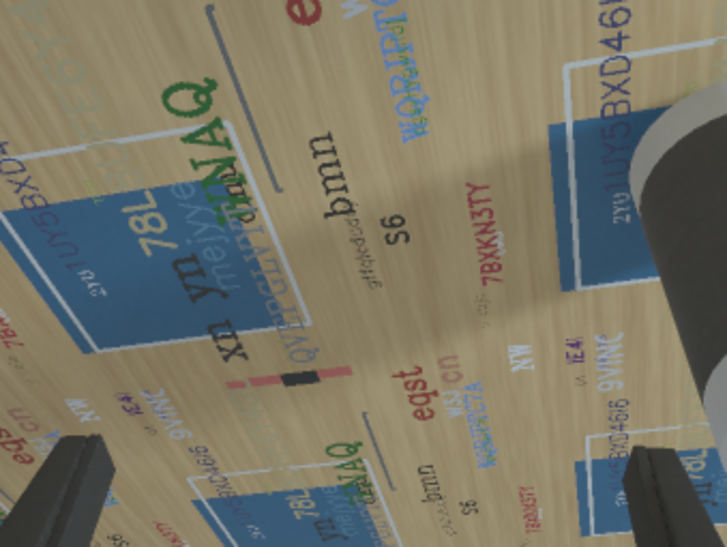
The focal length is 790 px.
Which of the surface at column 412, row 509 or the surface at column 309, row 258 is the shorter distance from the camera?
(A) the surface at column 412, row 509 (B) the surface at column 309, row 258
B
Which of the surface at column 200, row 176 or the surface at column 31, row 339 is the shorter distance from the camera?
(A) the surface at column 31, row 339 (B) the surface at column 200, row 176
B
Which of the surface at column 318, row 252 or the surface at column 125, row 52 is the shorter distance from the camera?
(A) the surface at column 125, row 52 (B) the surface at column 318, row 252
A
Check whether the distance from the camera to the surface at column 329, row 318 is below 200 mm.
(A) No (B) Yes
A
